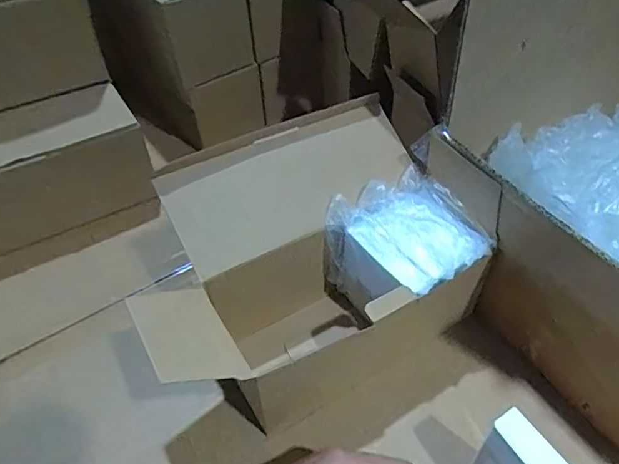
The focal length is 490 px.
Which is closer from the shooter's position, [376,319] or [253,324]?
[376,319]

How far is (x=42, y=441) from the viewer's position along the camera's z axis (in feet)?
1.269

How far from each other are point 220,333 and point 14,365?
21.6 centimetres

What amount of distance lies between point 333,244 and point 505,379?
0.613ft

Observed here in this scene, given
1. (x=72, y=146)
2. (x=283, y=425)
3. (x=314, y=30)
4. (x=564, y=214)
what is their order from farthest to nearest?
(x=314, y=30), (x=72, y=146), (x=283, y=425), (x=564, y=214)

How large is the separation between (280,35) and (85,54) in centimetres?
23.7

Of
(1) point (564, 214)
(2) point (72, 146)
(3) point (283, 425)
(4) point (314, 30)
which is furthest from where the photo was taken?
(4) point (314, 30)

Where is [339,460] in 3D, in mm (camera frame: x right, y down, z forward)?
(19, 140, 299)

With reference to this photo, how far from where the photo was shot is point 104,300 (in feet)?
1.539

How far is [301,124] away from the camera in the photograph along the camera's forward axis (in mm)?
417

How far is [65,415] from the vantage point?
0.400 meters

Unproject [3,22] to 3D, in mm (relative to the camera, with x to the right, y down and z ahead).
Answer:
(-329, -228, 560)

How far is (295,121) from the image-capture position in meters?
0.410

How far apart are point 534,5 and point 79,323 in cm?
45.8

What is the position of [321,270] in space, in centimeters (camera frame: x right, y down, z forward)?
(1.1, 3.4, 43.1)

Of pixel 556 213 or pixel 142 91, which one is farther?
pixel 142 91

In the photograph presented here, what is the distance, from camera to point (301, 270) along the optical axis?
16.49 inches

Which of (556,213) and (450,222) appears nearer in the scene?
(556,213)

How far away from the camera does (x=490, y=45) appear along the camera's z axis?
356mm

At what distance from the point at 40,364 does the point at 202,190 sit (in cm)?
20.2

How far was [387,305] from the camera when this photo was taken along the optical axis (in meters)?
0.351

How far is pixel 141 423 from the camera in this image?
0.395 meters

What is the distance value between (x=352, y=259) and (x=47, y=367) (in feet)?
0.881
